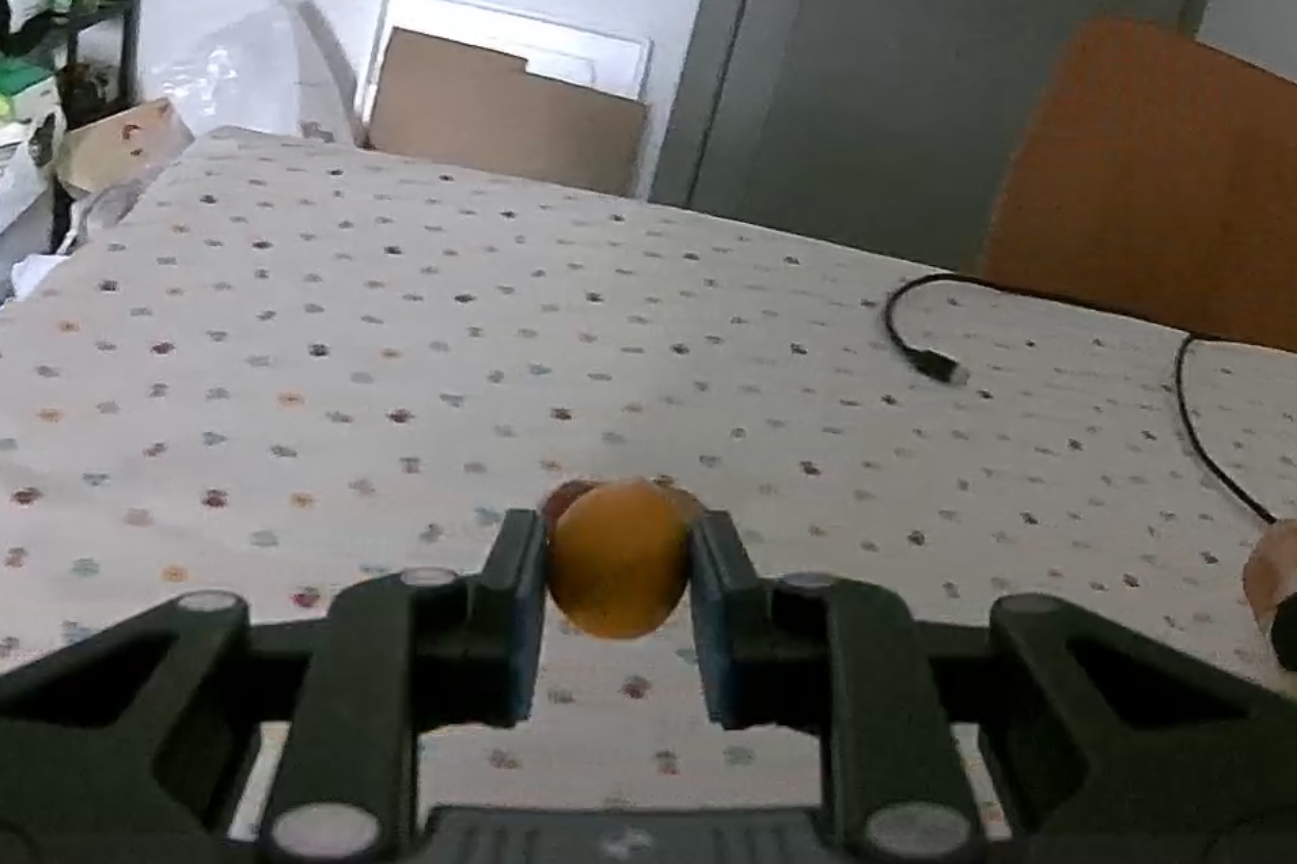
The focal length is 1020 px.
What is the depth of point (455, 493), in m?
0.309
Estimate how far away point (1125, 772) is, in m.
0.062
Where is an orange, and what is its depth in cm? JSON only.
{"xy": [619, 560], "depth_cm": 14.5}
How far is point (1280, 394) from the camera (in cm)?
51.7
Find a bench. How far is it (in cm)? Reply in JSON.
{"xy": [361, 314], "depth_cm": 38.8}
